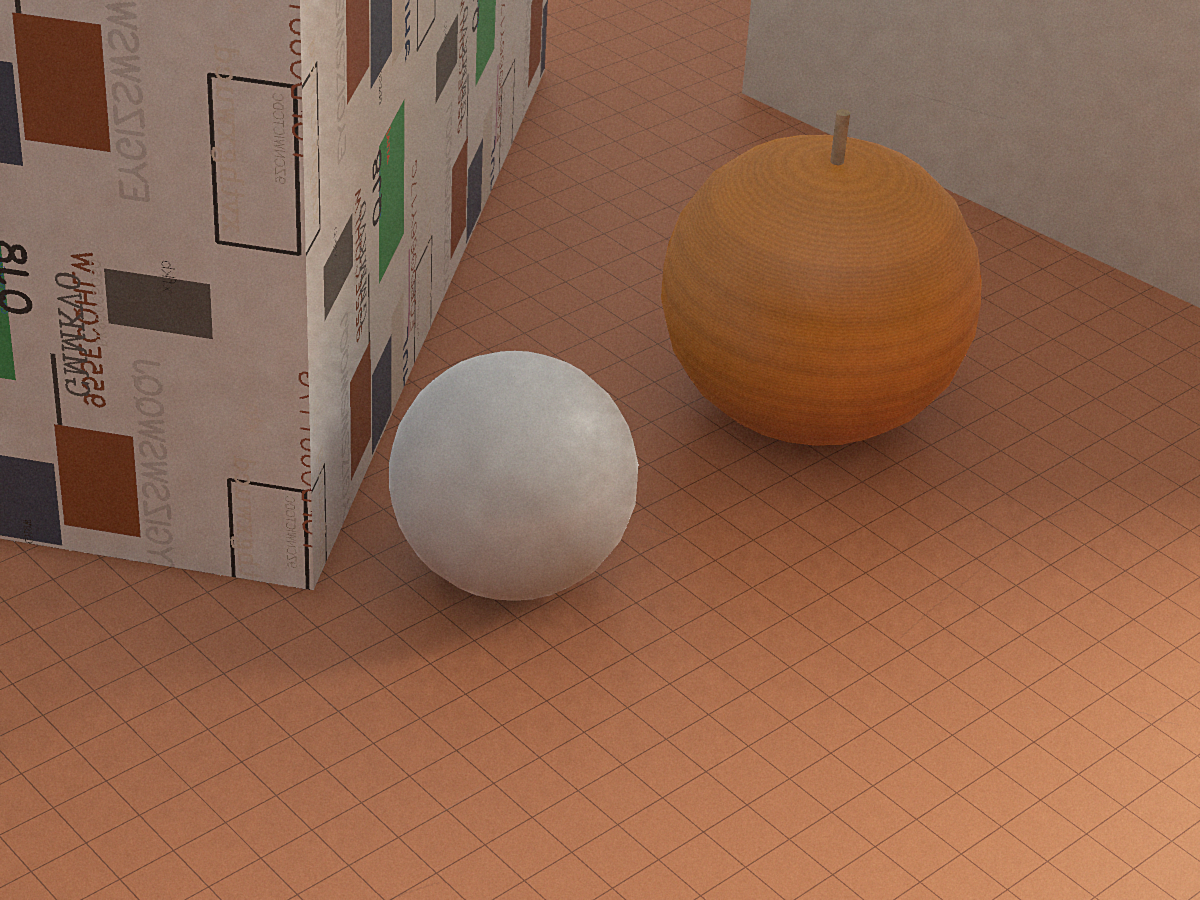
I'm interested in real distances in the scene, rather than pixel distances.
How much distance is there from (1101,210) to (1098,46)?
0.120ft

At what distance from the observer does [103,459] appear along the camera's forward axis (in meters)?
0.410

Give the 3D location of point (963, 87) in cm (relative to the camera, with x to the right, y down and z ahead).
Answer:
(8.0, -7.9, 52.7)

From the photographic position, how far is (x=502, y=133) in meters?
0.533

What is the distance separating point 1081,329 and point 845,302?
0.305 feet

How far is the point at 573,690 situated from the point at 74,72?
0.129 meters

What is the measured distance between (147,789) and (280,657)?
37mm

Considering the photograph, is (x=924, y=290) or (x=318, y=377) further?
(x=924, y=290)

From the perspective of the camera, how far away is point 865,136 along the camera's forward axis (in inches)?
21.77

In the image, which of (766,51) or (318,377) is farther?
(766,51)

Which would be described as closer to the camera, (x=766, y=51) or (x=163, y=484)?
(x=163, y=484)

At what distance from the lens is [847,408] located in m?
0.436

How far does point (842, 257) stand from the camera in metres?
0.426

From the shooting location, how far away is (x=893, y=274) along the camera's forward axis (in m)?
0.427

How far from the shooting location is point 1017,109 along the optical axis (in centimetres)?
52.0

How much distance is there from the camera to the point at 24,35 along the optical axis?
0.364m

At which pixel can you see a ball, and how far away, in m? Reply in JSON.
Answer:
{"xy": [513, 475], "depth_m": 0.393}

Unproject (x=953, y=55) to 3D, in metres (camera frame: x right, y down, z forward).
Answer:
(0.077, -0.086, 0.526)
